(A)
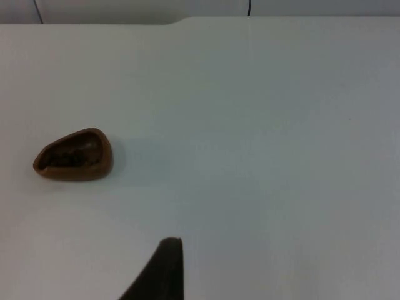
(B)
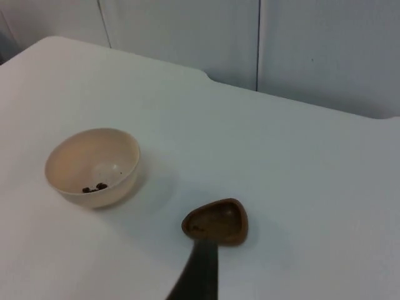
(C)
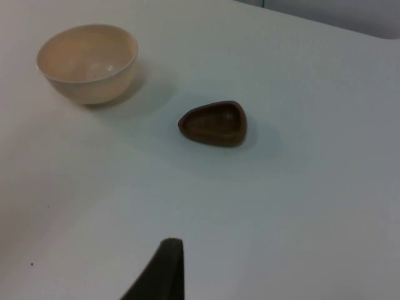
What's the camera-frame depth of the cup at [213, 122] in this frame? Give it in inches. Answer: 21.1 inches
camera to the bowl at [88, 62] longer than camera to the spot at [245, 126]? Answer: Yes
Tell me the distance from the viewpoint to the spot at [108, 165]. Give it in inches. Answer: 20.0 inches
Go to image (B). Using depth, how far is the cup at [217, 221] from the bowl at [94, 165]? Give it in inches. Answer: 9.6 inches
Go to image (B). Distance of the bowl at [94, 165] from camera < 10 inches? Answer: No
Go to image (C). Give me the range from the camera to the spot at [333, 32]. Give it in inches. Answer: 27.4 inches
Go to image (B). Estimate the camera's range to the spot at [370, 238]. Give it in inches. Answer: 20.9 inches
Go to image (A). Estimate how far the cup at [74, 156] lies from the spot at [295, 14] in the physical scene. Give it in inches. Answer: 19.3 inches
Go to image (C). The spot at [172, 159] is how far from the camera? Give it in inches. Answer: 20.1 inches
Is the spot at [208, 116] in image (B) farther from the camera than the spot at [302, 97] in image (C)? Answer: Yes
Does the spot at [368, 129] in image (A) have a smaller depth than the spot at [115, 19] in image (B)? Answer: Yes
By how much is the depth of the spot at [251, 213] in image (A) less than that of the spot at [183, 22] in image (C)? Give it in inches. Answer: 11.3 inches
